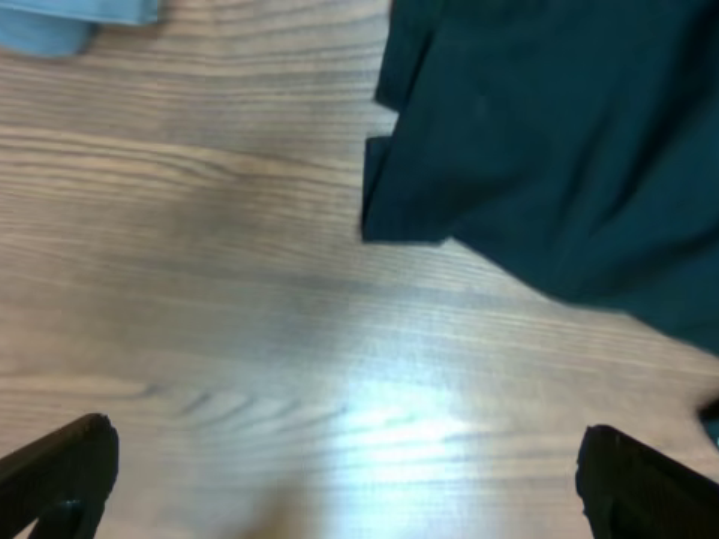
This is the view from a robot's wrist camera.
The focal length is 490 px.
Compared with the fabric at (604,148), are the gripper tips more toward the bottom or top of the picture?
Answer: Bottom.
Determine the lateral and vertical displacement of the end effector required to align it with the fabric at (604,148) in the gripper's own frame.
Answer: Right by 150 mm, then up by 11 mm.
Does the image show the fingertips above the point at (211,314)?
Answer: No.
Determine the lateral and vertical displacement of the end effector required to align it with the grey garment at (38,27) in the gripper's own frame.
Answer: Left by 156 mm, then up by 75 mm.
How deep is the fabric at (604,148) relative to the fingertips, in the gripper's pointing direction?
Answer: Approx. 217 mm.
